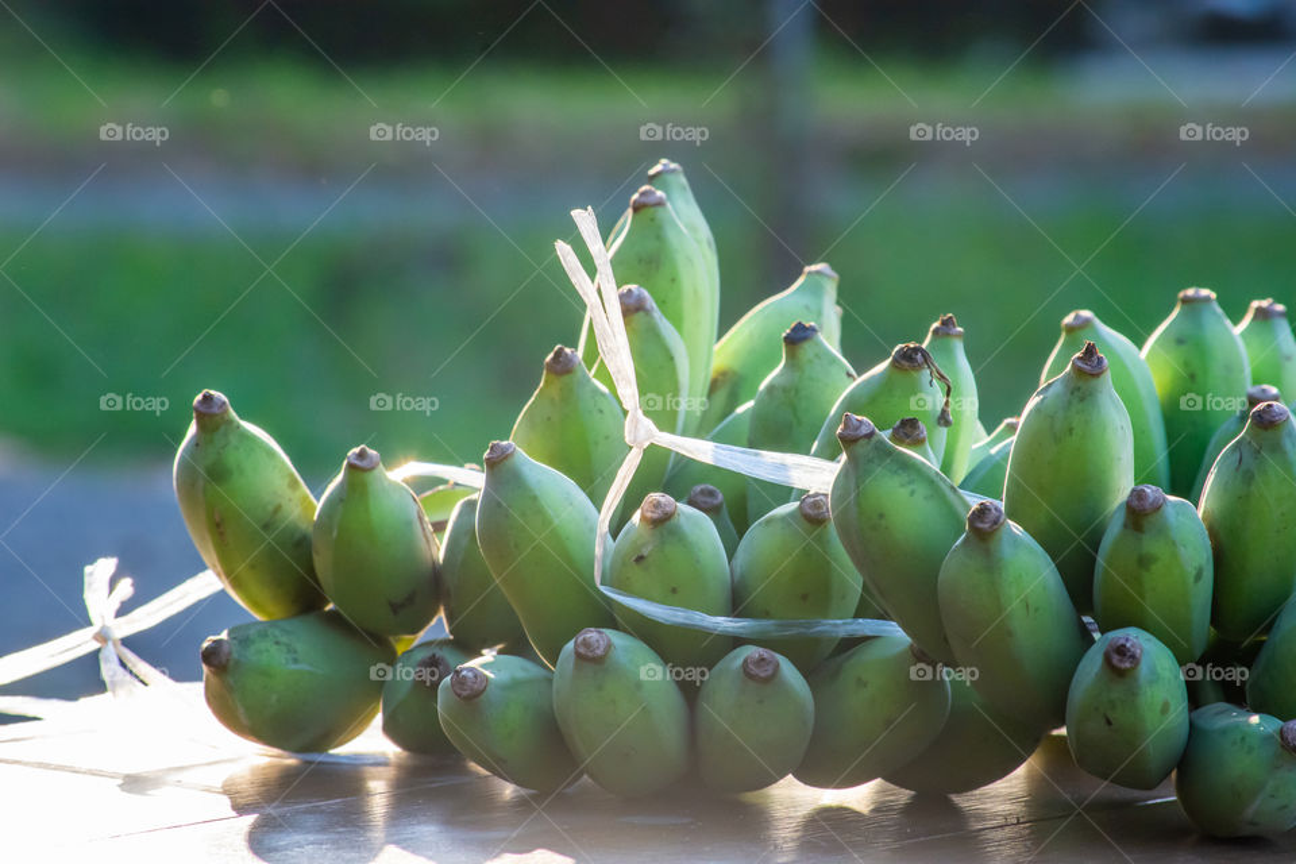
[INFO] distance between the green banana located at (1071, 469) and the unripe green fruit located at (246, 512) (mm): 287
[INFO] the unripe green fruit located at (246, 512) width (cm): 4.5
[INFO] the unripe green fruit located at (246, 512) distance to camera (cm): 73.7
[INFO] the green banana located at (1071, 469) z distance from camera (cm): 65.2
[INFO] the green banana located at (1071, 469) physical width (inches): 1.5
